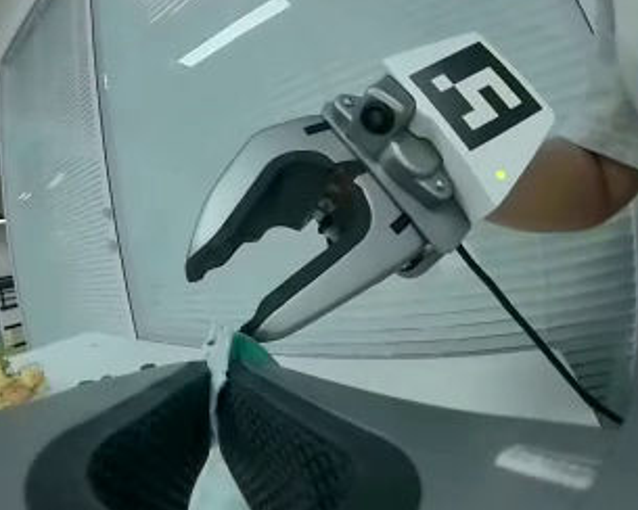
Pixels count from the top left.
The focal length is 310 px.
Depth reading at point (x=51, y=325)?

1.02 m

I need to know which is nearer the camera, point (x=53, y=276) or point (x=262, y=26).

point (x=262, y=26)

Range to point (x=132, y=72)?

0.65 m

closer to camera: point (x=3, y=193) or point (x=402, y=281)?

point (x=402, y=281)

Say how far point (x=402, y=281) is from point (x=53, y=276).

1.21 m

